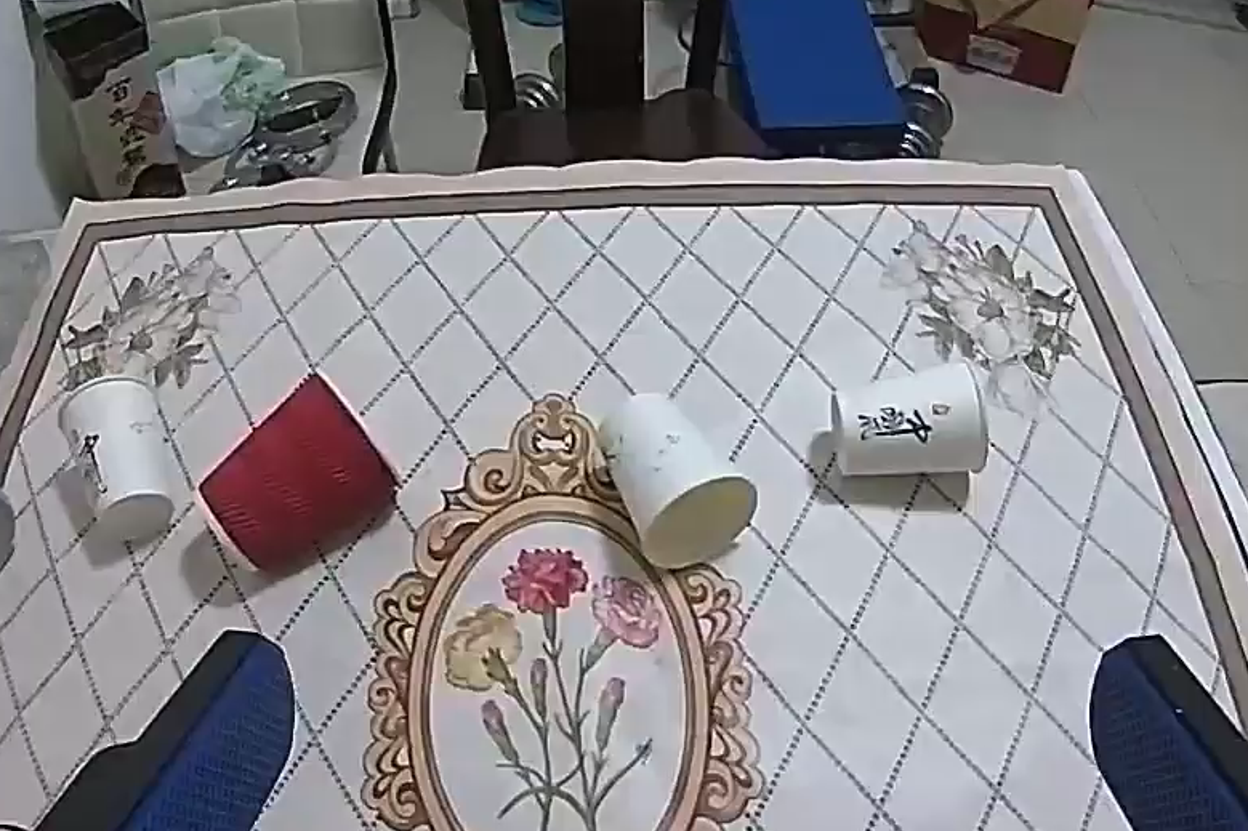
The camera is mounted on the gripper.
If this photo were mirrored horizontally, which would appear on the right, the plain white cup at (683,492) or the smaller white cup at (923,420)? Answer: The plain white cup
Which has fewer pixel columns between it and the image's right edge: the plain white cup at (683,492) or the smaller white cup at (923,420)? Answer: The smaller white cup
To put the red cup at (309,477) dead centre, is aiming the camera a bit more to the right the correct fix? Answer: No
